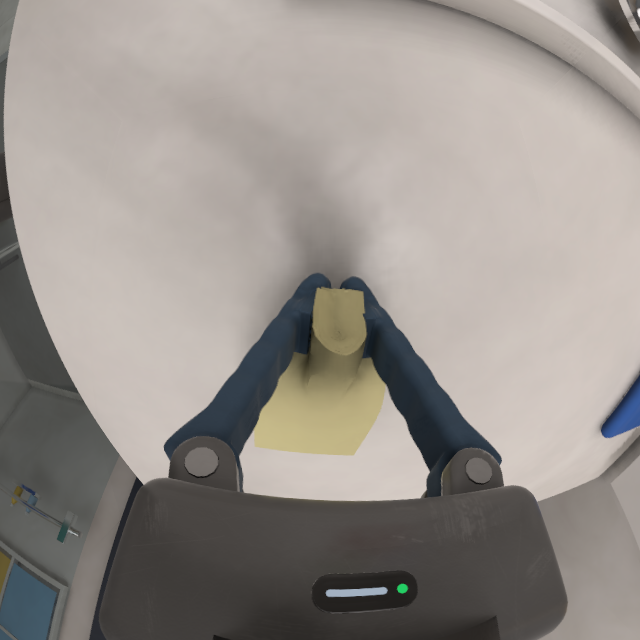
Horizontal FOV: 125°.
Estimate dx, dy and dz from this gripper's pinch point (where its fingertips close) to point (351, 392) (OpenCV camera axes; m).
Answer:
(0.010, 0.054, -0.014)

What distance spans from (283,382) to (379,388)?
5.8cm

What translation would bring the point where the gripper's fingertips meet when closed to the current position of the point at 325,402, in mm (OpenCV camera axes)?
(-5, 59, -16)

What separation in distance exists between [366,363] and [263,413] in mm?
76

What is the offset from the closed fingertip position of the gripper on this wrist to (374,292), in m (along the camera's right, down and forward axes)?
(0.031, -0.007, 0.031)

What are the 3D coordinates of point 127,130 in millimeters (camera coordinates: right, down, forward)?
(-129, -127, 138)

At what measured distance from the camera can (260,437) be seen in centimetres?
20.5

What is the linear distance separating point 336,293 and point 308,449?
0.437 ft

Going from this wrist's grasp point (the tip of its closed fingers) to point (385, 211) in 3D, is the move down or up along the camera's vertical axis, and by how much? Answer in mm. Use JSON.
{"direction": "up", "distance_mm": 56}

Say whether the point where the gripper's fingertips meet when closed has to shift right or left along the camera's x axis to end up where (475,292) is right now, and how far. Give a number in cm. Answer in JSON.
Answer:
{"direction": "right", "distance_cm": 11.3}

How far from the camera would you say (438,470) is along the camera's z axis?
78 mm

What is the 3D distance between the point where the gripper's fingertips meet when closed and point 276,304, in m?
0.054

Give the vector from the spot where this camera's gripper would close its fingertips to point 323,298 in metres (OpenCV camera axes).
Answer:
(-0.006, 0.002, -0.031)

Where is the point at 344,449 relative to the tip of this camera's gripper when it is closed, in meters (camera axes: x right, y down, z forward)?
(0.011, 0.115, 0.040)

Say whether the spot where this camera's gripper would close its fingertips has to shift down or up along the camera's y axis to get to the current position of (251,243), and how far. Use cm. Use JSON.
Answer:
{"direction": "up", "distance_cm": 3.8}

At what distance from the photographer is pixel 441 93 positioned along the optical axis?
131 mm

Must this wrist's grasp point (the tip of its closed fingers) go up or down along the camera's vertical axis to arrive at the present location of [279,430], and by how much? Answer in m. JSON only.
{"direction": "down", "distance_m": 0.091}

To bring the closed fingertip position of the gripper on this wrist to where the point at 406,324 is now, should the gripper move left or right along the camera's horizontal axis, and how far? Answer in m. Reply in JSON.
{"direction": "right", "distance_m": 0.059}

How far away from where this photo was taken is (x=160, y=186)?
0.533ft

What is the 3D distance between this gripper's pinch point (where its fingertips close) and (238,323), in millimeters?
85
